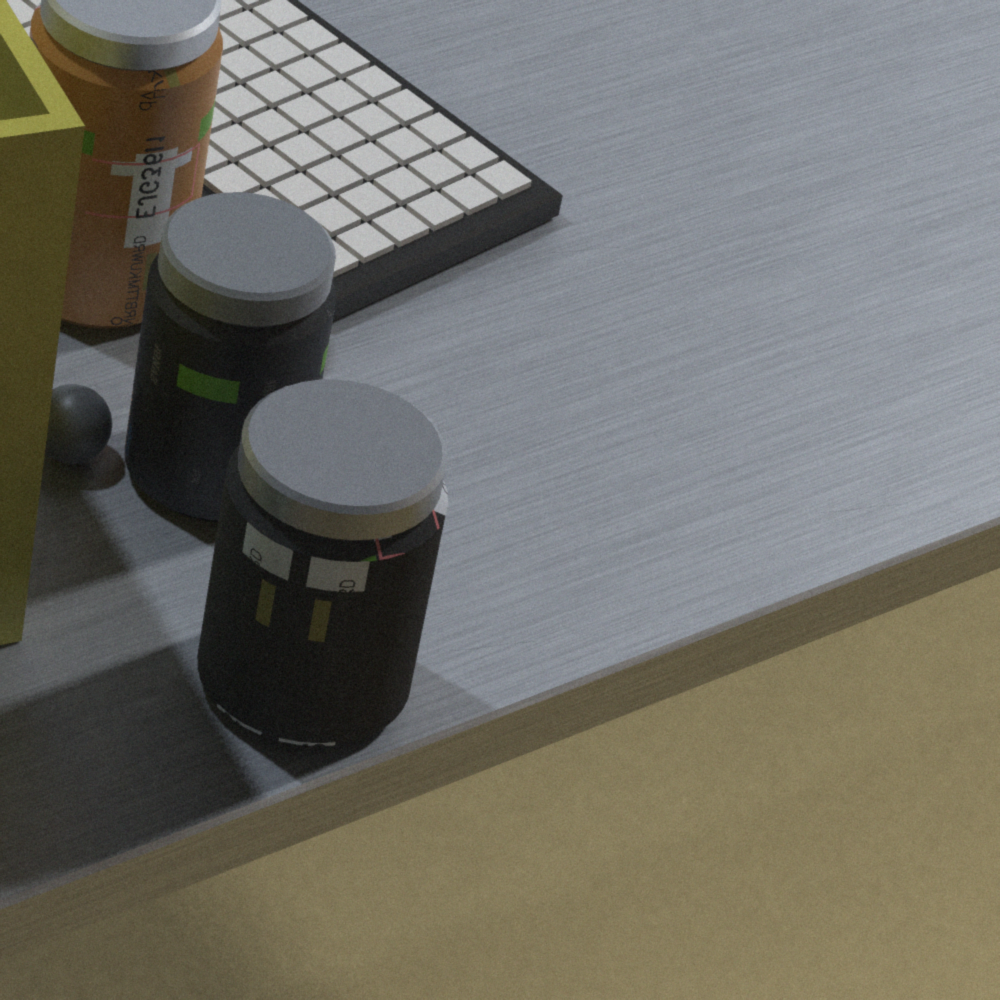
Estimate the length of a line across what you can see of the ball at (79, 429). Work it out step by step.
Real size ≈ 2.8 cm
Edges: (75, 463), (85, 386)
Size in pixels = √((85 - 75)² + (463 - 386)²) = 78 px
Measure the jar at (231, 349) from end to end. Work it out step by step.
Real size ≈ 11.8 cm
Edges: (203, 519), (257, 194)
Size in pixels = √((257 - 203)² + (519 - 194)²) = 329 px
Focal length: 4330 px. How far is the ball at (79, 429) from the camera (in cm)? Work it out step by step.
Depth = focal length × real size / size in pixels = 4330 × 2.8 / 78 = 155.4 cm
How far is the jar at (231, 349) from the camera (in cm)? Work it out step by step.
Depth = focal length × real size / size in pixels = 4330 × 11.8 / 329 = 155.3 cm
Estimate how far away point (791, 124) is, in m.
1.811
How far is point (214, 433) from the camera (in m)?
1.525
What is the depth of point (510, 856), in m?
2.546
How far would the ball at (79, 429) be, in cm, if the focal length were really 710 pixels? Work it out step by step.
Depth = focal length × real size / size in pixels = 710 × 2.8 / 78 = 25.5 cm
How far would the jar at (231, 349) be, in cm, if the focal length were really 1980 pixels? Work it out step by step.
Depth = focal length × real size / size in pixels = 1980 × 11.8 / 329 = 71.0 cm
